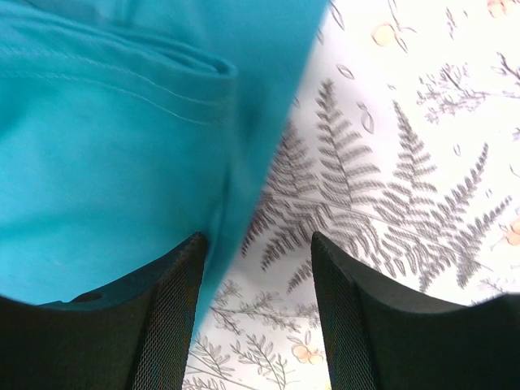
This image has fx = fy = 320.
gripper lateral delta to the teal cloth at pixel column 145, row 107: Left: 4.5 cm
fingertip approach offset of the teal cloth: 2.9 cm
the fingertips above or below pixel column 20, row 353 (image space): Above
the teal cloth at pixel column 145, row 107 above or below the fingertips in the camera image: Above
